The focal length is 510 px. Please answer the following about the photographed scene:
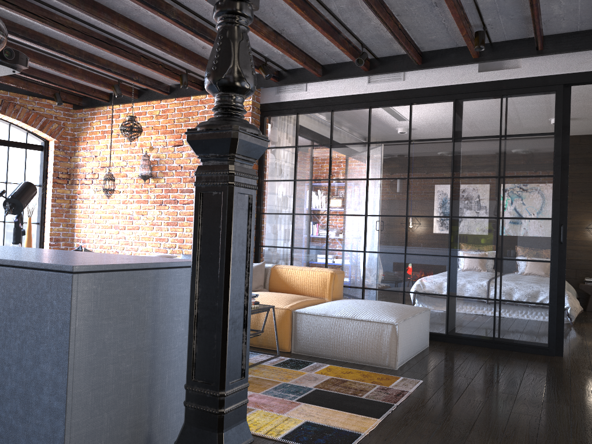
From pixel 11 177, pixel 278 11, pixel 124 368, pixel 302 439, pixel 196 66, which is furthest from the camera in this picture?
pixel 11 177

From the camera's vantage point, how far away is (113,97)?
6405mm

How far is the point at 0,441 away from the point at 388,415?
1.88 m

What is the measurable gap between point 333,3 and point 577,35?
2.07 m

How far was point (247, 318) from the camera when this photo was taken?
164 centimetres

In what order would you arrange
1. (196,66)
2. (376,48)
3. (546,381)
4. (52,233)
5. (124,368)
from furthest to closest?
(52,233) → (196,66) → (376,48) → (546,381) → (124,368)

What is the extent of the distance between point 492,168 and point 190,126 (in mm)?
3458

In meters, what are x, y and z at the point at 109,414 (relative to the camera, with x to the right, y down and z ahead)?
(-0.57, 0.58, 1.57)

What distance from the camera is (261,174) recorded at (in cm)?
589

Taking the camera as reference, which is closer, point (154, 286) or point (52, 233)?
point (154, 286)

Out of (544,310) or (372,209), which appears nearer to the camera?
(544,310)

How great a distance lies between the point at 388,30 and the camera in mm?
4073

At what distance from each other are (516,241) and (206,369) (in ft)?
12.5

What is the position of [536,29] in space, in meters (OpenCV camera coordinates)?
(1.85, -1.50, 3.93)

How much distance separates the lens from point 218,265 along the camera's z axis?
5.13 feet

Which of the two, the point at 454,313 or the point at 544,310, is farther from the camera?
the point at 454,313

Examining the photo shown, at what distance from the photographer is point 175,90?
6226mm

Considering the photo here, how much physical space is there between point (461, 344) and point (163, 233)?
3.64 m

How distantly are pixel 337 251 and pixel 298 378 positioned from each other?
7.24 feet

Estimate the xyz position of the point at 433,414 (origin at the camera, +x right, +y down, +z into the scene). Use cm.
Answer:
(75, 104, 281)

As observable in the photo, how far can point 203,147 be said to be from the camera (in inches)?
62.3

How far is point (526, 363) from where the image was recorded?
13.5 ft

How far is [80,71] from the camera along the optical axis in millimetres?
5742
